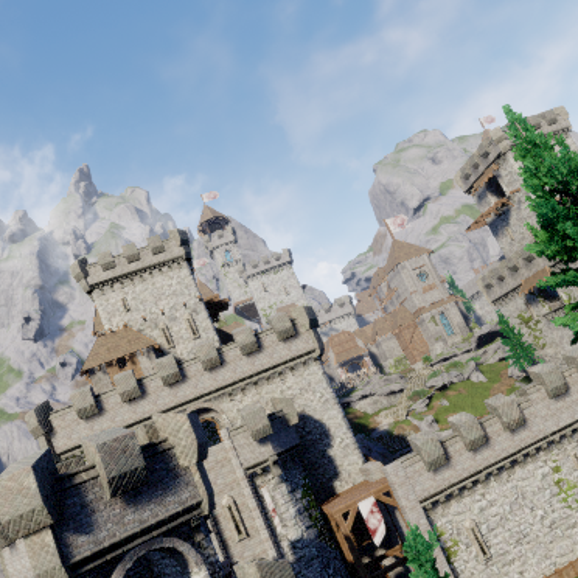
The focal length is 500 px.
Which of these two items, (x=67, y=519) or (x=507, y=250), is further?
(x=507, y=250)

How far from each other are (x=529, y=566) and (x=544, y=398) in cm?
1054

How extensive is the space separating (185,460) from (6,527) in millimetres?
5695

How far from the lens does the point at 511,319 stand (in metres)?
63.2

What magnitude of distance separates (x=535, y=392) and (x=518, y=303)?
31.7m

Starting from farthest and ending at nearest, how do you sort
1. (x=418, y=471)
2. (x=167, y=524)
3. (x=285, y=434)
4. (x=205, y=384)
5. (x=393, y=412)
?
(x=393, y=412) → (x=205, y=384) → (x=285, y=434) → (x=418, y=471) → (x=167, y=524)

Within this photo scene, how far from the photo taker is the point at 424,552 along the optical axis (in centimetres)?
1056

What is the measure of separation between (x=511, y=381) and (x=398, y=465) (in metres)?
41.4

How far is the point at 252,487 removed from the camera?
98.8 ft

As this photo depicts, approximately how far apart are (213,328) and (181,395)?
15314mm

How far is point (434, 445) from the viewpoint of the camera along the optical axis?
97.8 feet

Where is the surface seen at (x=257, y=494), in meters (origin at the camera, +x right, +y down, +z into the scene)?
(-2.00, 13.07, 30.37)

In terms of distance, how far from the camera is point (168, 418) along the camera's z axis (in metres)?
18.0

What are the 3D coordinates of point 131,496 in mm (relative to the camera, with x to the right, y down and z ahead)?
(-5233, 6945, 16103)

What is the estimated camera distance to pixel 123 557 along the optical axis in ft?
50.8

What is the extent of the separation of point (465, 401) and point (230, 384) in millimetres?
38806

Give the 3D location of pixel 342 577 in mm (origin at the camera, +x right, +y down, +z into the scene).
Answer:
(3472, 18733, 30628)

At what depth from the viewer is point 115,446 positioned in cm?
1612

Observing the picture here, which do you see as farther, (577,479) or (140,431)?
(577,479)

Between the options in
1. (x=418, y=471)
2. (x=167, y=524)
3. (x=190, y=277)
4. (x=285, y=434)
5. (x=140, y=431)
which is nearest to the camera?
(x=167, y=524)

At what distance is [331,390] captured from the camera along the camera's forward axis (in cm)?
3743

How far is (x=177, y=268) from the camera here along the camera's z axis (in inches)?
2046

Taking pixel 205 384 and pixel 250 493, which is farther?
pixel 205 384
